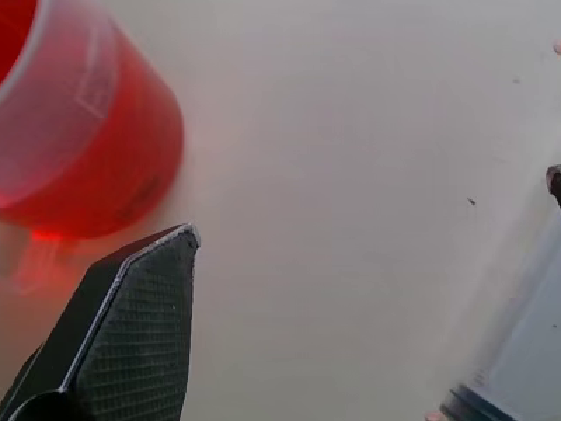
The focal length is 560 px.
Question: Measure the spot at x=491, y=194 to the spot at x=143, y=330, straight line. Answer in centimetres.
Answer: 15.7

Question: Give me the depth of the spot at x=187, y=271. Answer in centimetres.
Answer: 9.8

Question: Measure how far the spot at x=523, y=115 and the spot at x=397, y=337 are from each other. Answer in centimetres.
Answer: 9.9

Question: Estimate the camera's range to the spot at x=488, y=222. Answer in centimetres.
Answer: 19.6

